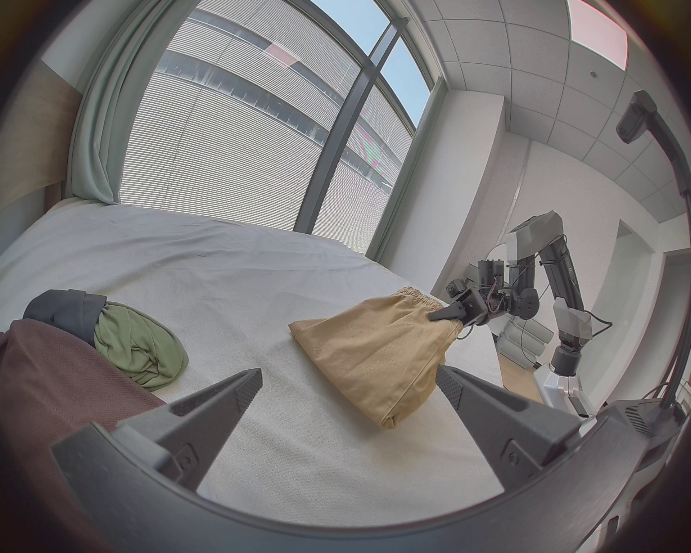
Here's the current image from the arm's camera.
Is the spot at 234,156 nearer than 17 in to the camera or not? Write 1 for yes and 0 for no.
0

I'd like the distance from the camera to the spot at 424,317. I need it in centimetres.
It's 29.2 cm away.

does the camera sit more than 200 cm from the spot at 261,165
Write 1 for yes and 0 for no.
0

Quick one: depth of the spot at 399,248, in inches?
It's 85.3 in away.

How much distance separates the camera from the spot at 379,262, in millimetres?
Close to 2242 mm.

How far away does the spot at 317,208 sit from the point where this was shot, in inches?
57.6 in or so.

